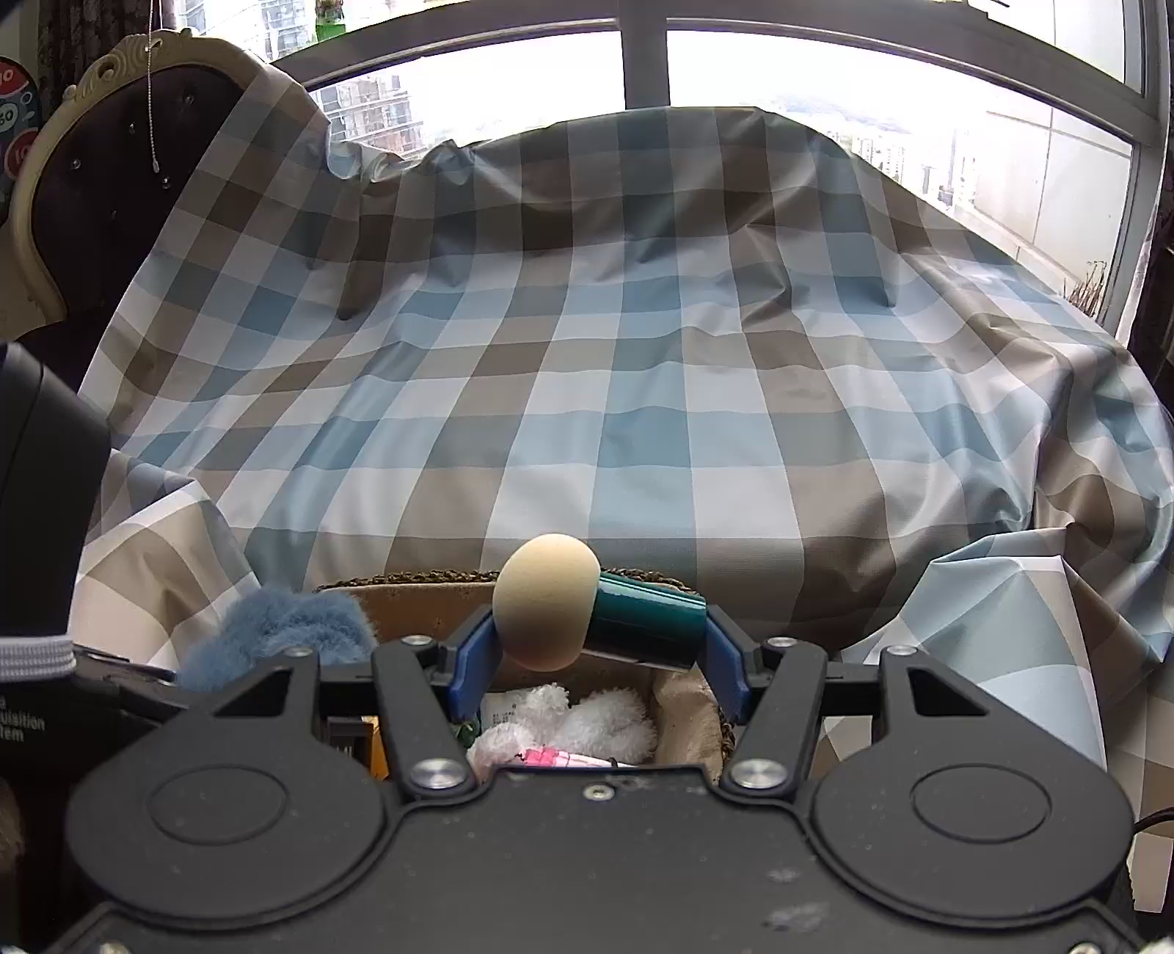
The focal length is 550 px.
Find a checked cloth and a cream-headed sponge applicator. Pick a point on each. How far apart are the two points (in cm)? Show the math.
Checked cloth: pixel (690, 343), depth: about 47.3 cm
Cream-headed sponge applicator: pixel (544, 594), depth: about 13.4 cm
Gap in the image plane: about 18.0 cm
Depth gap = 47.3 - 13.4 = 33.9 cm
Straight-line distance = sqrt(gap in the image plane^2 + depth gap^2) = sqrt(18.0^2 + 33.9^2) = 38.4 cm
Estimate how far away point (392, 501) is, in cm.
35.7
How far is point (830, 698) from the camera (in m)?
0.094
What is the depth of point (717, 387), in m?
0.425
